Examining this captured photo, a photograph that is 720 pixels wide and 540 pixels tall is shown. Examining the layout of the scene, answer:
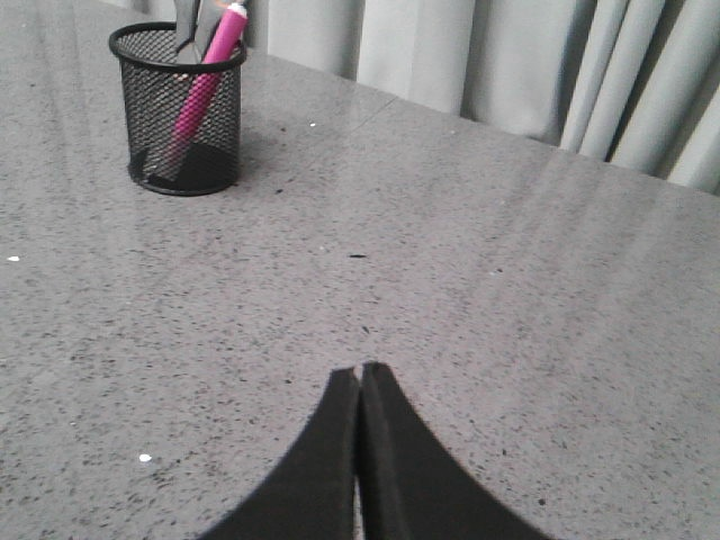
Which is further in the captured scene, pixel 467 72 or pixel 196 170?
pixel 467 72

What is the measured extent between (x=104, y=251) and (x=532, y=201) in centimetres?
34.0

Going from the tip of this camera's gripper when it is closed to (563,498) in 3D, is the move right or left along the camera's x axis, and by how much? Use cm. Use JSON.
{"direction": "right", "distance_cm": 9.1}

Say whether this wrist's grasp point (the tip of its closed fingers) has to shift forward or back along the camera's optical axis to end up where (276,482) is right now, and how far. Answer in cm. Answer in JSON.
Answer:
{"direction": "back", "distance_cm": 4.4}

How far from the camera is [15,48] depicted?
0.56 meters

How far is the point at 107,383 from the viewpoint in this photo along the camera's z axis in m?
0.27

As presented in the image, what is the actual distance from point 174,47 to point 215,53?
0.04 meters

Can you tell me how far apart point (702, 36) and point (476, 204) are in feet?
0.93

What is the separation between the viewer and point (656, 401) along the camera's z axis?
0.31 metres

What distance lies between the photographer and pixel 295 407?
273 mm

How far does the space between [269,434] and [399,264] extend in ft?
0.52

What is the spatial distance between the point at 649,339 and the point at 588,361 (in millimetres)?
56

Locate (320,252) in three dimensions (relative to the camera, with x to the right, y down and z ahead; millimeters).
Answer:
(-30, -4, 376)

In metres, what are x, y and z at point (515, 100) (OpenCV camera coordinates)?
(0.172, -0.178, 0.628)

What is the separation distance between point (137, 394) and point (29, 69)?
413mm

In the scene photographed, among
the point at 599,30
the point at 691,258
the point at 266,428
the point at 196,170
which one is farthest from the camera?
the point at 599,30

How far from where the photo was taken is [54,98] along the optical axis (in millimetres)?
485

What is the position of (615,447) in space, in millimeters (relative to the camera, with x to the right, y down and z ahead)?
(129, 97, 284)

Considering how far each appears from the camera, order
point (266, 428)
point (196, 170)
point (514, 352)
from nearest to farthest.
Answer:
point (266, 428) < point (514, 352) < point (196, 170)

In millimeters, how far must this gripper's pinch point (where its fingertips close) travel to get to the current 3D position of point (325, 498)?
49

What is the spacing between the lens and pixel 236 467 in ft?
0.80

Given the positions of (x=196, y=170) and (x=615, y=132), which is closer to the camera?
(x=196, y=170)

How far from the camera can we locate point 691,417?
308 millimetres

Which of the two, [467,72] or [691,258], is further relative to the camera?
[467,72]

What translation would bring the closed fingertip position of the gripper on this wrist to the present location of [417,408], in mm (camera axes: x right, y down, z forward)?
(27, 46, 167)

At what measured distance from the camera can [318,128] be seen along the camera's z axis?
529 mm

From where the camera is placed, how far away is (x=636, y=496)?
26.3 cm
